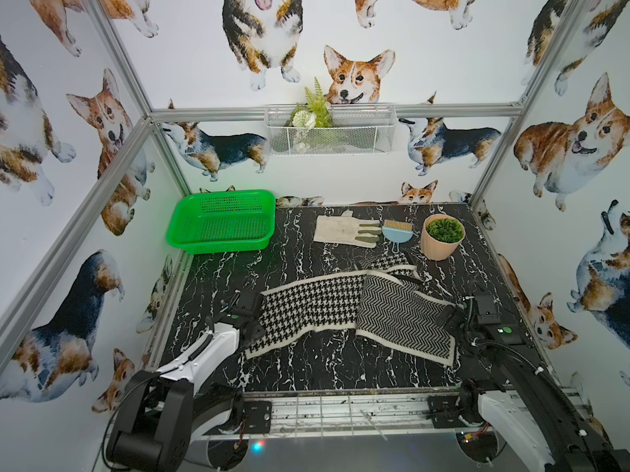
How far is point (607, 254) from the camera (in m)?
0.707
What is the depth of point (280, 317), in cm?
92.7
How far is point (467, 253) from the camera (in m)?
1.088
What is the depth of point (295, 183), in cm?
121.3
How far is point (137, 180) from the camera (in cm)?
89.0
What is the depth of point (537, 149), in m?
0.927
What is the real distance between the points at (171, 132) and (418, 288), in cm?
98.3
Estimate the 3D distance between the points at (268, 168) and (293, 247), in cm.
32.5
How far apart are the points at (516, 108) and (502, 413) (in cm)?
87.7
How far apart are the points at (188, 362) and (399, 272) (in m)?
0.694
